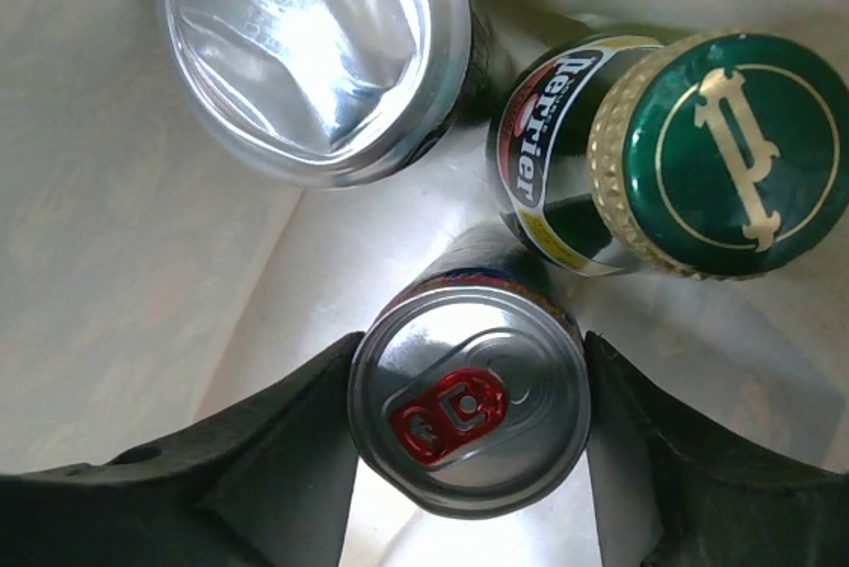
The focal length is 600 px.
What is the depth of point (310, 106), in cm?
10.0
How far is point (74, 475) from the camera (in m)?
0.066
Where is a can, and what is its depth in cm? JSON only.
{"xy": [472, 396], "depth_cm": 11.9}
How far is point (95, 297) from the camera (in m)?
0.155
